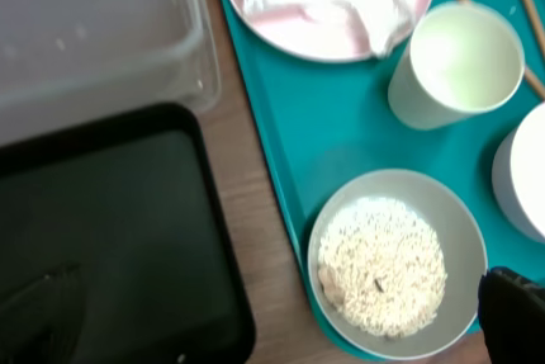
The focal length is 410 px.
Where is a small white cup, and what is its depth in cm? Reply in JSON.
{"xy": [456, 79], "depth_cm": 33.1}
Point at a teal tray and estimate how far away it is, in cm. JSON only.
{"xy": [332, 135], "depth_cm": 33.7}
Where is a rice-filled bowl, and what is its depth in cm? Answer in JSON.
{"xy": [398, 251], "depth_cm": 30.7}
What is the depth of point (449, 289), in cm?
29.2
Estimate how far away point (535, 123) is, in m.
0.312
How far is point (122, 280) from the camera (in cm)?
29.9
